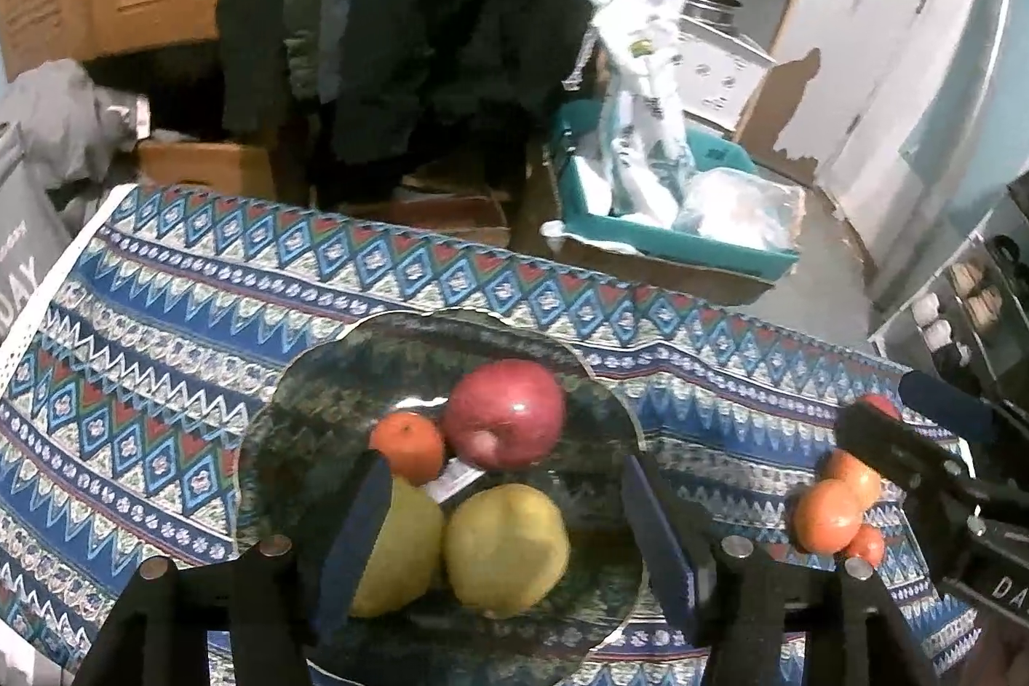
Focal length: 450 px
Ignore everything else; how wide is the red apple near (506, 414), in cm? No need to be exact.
7 cm

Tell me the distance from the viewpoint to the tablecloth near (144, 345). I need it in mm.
269 mm

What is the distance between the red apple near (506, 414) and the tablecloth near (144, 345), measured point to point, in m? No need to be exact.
0.29 m

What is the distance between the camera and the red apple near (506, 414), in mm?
247 mm

